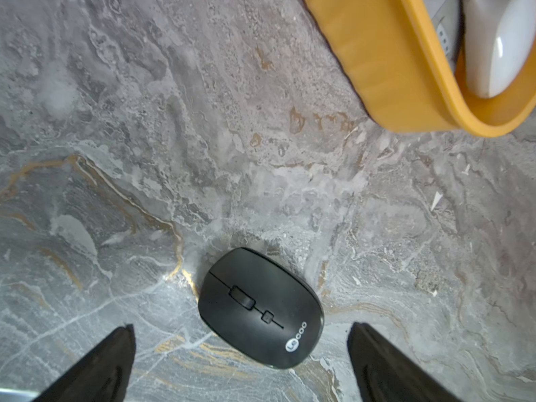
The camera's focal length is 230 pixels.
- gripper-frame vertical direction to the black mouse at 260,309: down
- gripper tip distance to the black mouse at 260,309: 5 centimeters
